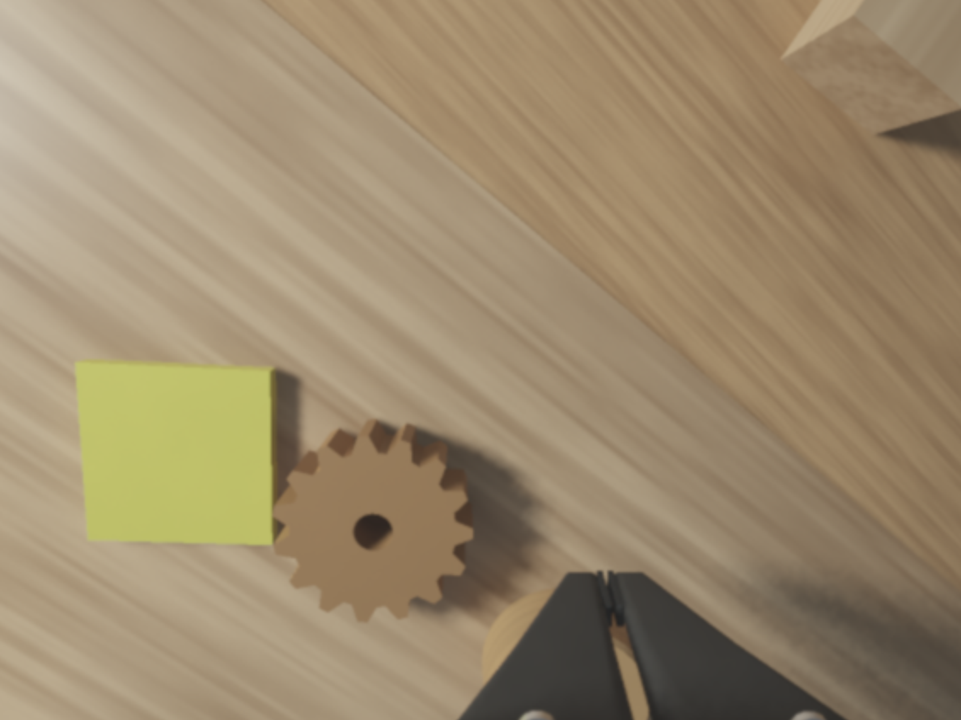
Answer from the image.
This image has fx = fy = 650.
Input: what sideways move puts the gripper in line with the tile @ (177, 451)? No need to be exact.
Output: 11 centimeters left.
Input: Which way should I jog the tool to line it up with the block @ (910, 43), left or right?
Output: Right.
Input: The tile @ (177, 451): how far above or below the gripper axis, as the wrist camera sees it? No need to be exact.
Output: 2 centimeters up.
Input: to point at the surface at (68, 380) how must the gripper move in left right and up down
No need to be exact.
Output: 14 centimeters left and 4 centimeters up.
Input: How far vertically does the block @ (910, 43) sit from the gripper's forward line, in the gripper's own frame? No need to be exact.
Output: 11 centimeters up.
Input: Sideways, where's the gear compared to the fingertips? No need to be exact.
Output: 6 centimeters left.
